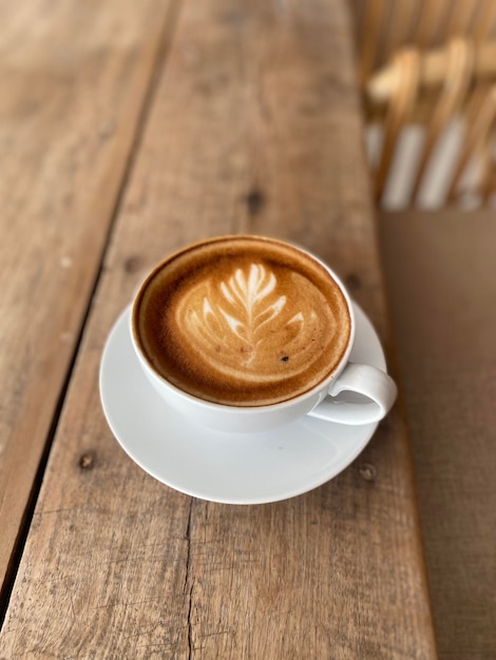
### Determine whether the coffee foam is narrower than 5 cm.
no

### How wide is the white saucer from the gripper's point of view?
12.6 cm

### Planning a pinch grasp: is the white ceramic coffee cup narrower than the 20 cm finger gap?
yes

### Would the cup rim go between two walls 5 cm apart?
no

